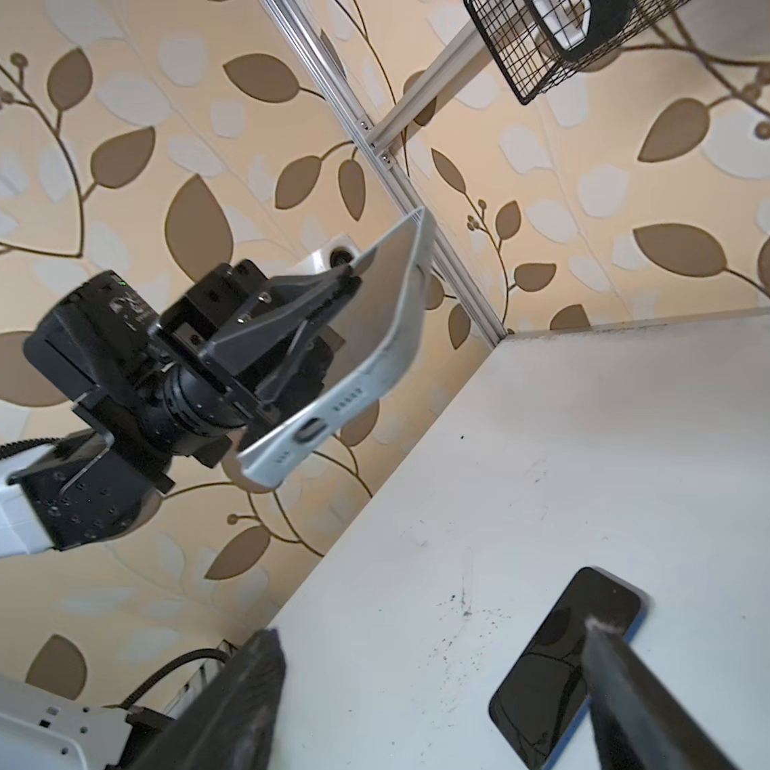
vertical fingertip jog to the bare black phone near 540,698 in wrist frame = 27.2 cm down
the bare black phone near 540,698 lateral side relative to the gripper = Right
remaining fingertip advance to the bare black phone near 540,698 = 16.2 cm
